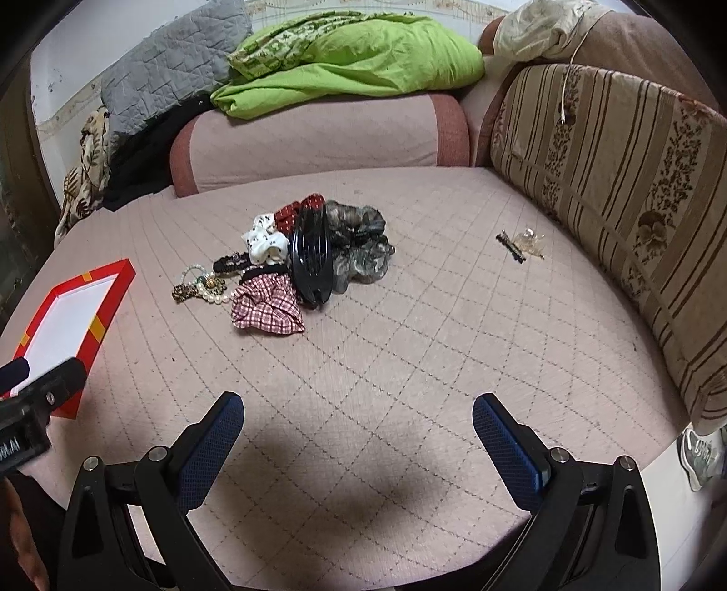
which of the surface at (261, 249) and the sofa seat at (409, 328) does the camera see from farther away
The surface at (261, 249)
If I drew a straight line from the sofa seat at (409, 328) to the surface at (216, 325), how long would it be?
20.0 cm
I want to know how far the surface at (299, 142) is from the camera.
55.6 cm
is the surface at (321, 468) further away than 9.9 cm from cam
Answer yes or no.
Yes
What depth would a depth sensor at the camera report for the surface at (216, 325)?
27.0 cm
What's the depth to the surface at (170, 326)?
26.9 cm
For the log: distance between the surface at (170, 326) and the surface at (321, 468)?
23.3 cm
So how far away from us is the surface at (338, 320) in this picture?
27.1 cm
